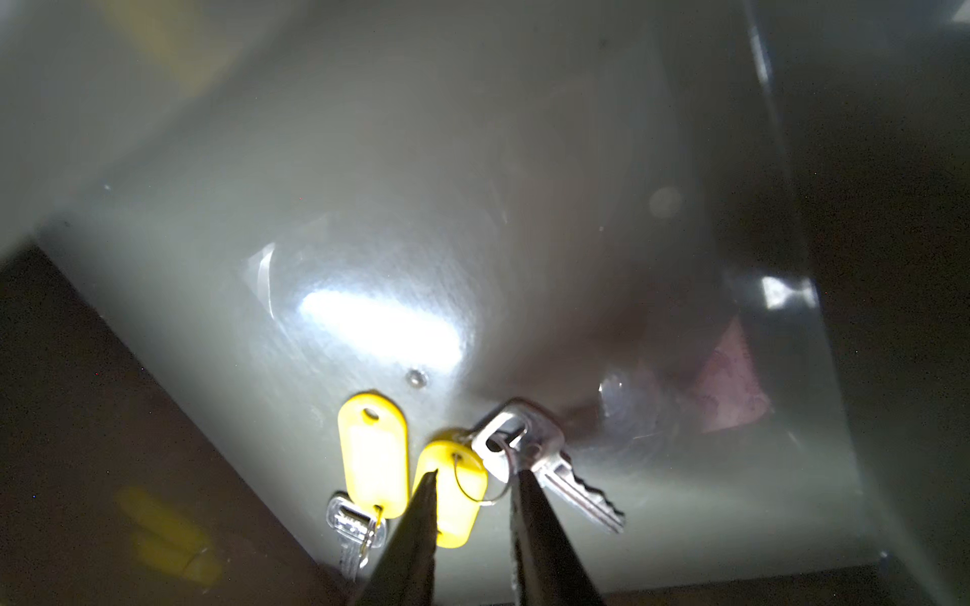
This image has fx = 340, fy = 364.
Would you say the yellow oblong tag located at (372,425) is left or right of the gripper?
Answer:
Left, no doubt.
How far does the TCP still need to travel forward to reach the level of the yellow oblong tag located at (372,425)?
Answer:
Something like 0.6 in.
